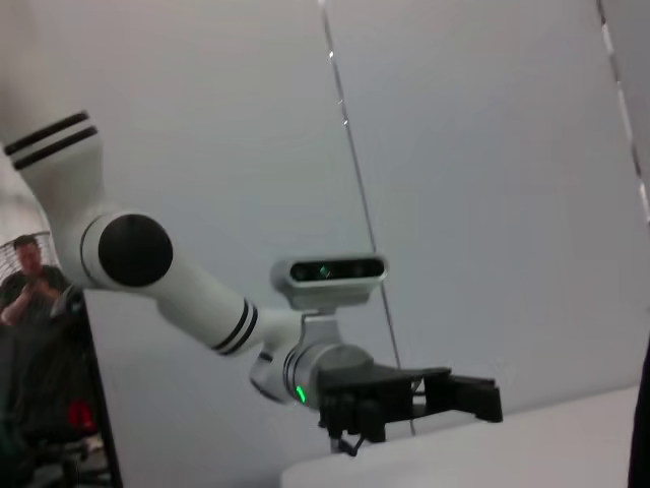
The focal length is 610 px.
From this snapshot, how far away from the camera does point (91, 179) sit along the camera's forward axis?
1.621 feet

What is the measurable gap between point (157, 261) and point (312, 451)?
0.485m

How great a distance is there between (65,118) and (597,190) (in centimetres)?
73.5

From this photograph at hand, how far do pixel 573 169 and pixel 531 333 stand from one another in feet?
0.815

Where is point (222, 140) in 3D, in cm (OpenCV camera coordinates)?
(-15.3, -14.7, 86.5)

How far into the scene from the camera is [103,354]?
0.855m

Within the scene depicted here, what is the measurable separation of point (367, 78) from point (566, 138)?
0.996 feet

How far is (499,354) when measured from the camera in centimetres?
90.0

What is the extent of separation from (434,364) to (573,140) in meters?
0.384

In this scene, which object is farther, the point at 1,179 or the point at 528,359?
the point at 1,179

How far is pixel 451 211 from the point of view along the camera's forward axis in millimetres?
893

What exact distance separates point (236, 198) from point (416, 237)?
0.868 feet

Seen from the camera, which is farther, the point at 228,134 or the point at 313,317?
the point at 228,134

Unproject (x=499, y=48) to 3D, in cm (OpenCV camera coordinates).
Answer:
(24.2, -28.5, 89.6)

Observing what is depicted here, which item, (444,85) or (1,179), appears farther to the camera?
(1,179)

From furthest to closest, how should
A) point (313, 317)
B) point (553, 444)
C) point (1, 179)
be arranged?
point (1, 179)
point (553, 444)
point (313, 317)

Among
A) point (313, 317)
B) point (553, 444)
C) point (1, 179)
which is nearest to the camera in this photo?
point (313, 317)

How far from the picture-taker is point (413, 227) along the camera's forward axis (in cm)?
88.8

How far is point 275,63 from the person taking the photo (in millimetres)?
872

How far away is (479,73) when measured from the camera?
2.934ft

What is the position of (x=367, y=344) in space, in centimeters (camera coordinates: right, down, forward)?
(5.1, 14.2, 88.4)

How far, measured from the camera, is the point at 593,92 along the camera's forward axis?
2.971ft

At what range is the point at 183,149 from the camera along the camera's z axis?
860mm
